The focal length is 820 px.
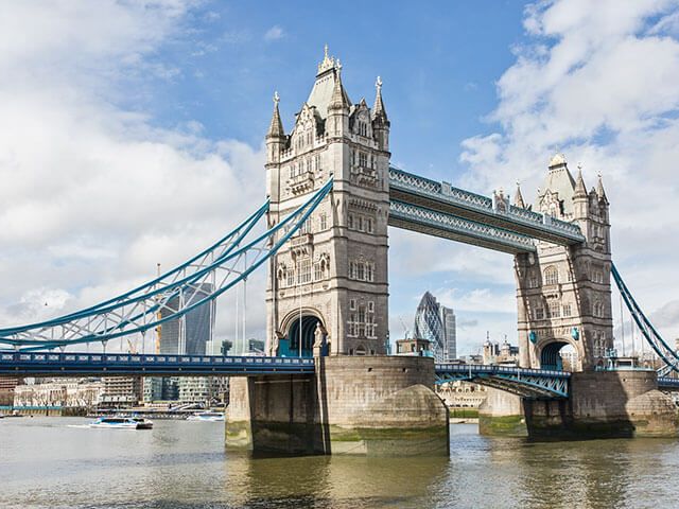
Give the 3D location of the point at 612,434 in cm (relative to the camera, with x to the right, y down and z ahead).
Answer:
(2481, 1633, 7432)

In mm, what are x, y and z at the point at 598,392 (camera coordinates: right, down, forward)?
(24091, 12857, 76019)

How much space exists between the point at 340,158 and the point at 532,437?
34.1 meters

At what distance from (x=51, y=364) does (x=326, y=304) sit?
21325 mm

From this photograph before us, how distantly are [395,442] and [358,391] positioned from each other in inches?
156

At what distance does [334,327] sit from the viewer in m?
58.3

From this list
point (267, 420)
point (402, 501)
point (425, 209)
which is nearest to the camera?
point (402, 501)

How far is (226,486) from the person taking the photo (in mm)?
39903

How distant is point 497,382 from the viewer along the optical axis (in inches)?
2800

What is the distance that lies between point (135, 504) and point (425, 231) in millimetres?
40773

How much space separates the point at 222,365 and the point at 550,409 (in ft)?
131

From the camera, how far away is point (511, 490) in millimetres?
38934

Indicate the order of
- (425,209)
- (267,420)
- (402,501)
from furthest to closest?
(425,209) → (267,420) → (402,501)

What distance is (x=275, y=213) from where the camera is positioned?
6393 cm

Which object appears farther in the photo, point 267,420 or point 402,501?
point 267,420

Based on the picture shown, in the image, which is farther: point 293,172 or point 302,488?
point 293,172

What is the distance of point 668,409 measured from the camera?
243ft

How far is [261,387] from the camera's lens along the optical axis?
59128mm

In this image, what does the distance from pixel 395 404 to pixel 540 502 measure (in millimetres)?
16836

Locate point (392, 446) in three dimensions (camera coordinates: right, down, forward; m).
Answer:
(3.22, 11.78, 50.35)

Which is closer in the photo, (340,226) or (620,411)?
(340,226)

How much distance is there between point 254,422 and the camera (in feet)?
194

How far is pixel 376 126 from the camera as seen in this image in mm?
63361
